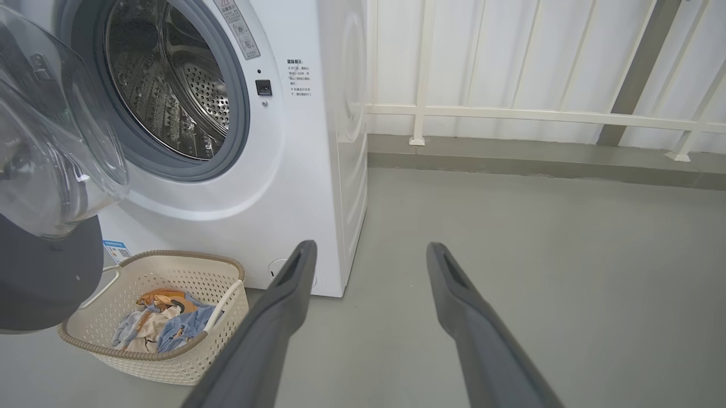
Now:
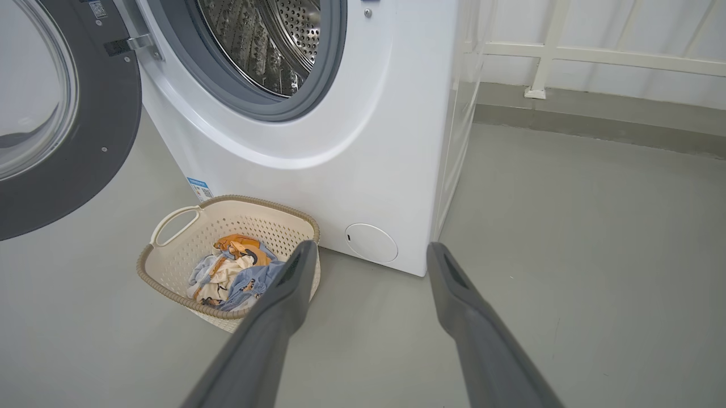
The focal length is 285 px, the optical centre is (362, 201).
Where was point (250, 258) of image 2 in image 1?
[177, 308]
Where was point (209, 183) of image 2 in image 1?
[126, 243]
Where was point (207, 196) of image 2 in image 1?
[125, 256]
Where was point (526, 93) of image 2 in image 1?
[410, 141]
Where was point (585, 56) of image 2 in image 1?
[446, 112]
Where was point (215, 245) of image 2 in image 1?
[138, 301]
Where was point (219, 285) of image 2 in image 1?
[146, 339]
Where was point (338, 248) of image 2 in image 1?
[262, 285]
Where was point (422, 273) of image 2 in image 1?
[340, 294]
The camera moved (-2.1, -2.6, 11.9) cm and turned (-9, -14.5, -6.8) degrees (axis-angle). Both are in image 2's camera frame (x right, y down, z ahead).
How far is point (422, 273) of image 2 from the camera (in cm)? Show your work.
In image 1: (340, 294)
Lens distortion: small
Corrected for the turn = (340, 294) rotated by (9, 14.5, 6.8) degrees = (404, 248)
Shift in y = 248 - 273 = -25 px
Pixels from centre = 248 - 201 = 47 px
Depth = (focal length × move down - pixels from centre × move ahead) / shift = (285 × (-2.6) - 47 × 11.9) / (-25) = (-741 - 559.3) / (-25) = -1300.3 / (-25) = 52.0 cm
